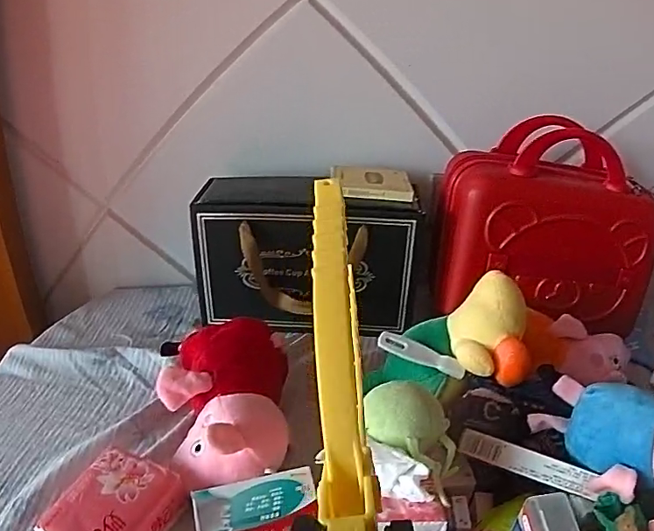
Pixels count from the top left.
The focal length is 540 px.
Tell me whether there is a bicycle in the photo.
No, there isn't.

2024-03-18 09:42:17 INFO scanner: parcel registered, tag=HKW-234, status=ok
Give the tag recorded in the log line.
The recorded tag is HKW-234.

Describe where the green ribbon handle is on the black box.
The ribbon handle is gold, not green; it's on the front.

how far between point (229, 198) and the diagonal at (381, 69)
0.270 meters

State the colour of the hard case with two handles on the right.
The case is red.

